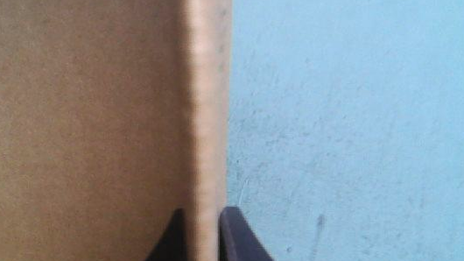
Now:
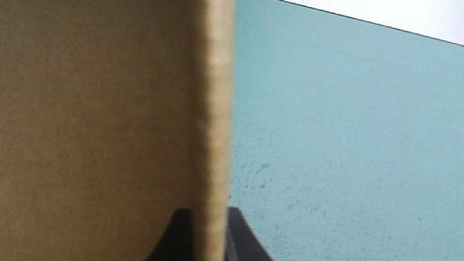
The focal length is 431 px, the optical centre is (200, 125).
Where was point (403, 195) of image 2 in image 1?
[291, 43]
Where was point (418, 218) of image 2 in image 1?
[304, 63]
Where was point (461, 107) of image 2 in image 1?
out of view
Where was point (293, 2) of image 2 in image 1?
out of view
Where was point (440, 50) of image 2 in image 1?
out of view
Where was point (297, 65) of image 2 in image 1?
out of view
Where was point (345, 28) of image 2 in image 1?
out of view
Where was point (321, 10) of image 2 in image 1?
out of view
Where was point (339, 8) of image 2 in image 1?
out of view
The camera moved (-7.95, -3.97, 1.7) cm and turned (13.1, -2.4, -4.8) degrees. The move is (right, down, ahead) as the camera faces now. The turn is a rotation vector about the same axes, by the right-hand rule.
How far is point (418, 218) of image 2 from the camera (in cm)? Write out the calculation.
In image 1: (304, 63)
Lens distortion: small
Without the rotation = (304, 63) rotated by (-13.1, 2.4, 4.8) degrees = (324, 172)
Parallax in x = 324 - 418 = -94 px
Pixels from centre = 324 - 200 = 124 px
Depth = (focal length · move right - pixels from centre · move ahead) / parallax = (431 · (-7.95) - 124 · 1.7) / (-94) = (-3426.45 - 210.8) / (-94) = -3637.25 / (-94) = 38.7 cm
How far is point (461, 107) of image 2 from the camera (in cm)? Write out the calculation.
In image 1: out of view, so can't triangulate
Depth by eye ≈ 45.4 cm
